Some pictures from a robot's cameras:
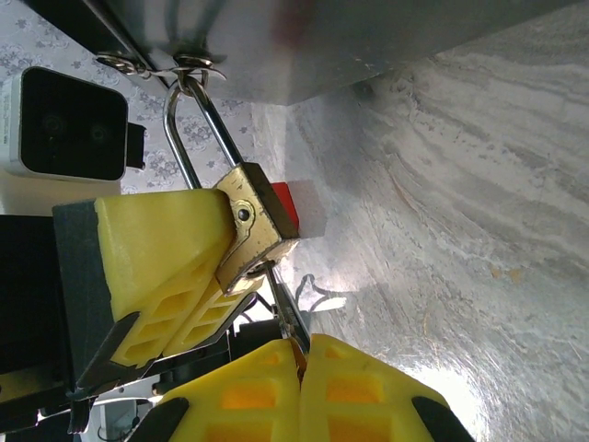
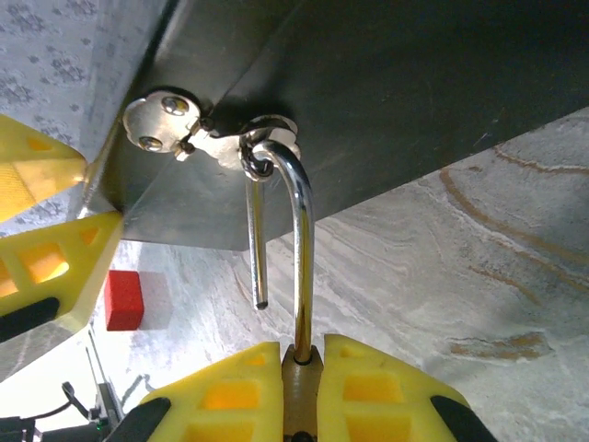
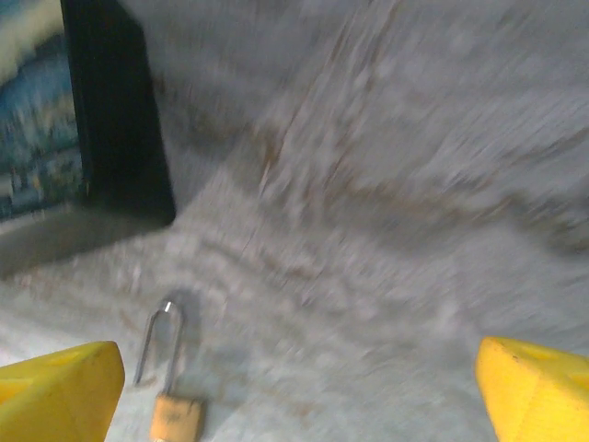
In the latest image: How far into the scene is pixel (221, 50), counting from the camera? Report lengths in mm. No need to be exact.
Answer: 261 mm.
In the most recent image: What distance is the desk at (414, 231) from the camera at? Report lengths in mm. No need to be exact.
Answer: 217 mm.
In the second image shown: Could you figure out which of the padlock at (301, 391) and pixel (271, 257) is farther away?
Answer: Pixel (271, 257).
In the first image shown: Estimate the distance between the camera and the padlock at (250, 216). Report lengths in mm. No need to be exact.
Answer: 95 mm.
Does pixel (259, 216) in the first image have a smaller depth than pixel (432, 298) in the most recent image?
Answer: Yes.
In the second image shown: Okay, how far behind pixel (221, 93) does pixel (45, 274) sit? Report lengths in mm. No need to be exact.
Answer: 36 mm.
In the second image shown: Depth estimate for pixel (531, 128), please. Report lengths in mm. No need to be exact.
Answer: 87 mm.
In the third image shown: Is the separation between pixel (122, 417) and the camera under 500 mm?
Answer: Yes.
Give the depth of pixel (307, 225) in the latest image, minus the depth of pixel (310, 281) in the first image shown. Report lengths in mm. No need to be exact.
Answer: -109 mm.
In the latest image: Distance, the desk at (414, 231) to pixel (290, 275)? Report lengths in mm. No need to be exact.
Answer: 81 mm.
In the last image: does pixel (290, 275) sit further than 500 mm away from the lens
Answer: No.
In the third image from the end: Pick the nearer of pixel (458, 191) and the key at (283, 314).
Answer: The key at (283, 314).
